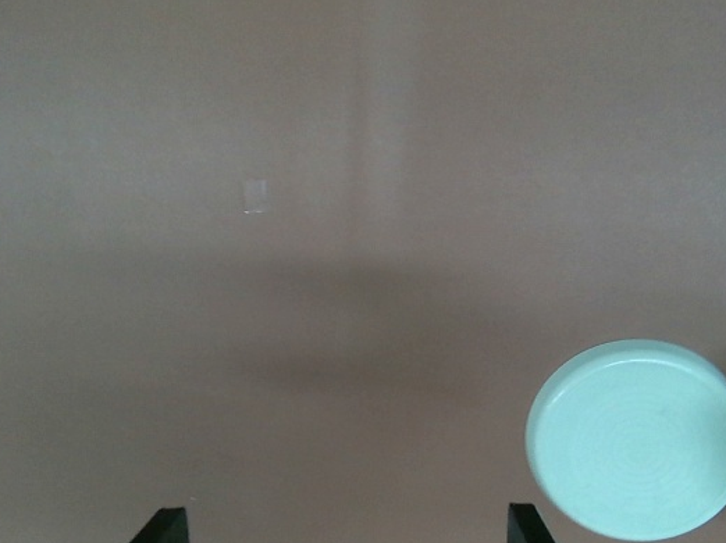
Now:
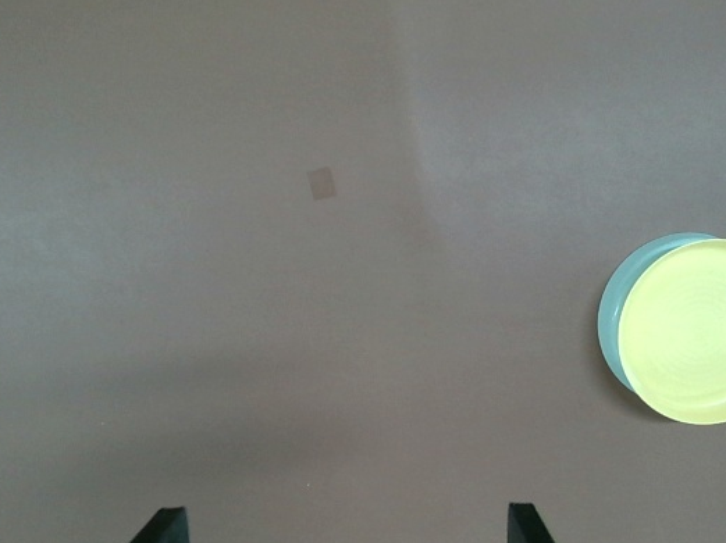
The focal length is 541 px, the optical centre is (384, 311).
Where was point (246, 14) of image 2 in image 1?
out of view
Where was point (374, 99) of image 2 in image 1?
[327, 112]
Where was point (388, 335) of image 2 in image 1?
[300, 370]
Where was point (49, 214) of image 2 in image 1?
[0, 173]
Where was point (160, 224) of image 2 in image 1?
[97, 204]
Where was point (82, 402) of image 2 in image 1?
[10, 359]
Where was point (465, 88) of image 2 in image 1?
[430, 116]
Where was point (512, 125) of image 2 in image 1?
[477, 170]
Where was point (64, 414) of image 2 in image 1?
out of view
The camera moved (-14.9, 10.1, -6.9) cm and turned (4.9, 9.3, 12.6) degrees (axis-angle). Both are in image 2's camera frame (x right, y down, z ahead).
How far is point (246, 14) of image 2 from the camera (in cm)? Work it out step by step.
In image 1: out of view, so can't triangulate
Estimated depth ≈ 52.7 cm
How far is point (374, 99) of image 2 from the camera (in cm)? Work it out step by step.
In image 1: (327, 112)
Lens distortion: small
Corrected for the turn = (327, 112) rotated by (-4.9, -9.3, -12.6) degrees = (201, 183)
Shift in x = 201 − 374 = -173 px
Pixels from centre = 201 − 384 = -183 px
Depth = (focal length × move right − pixels from centre × move ahead) / shift = (541 × (-14.9) − (-183) × (-6.9)) / (-173) = (-8060.9 − 1262.7) / (-173) = -9323.6 / (-173) = 53.9 cm
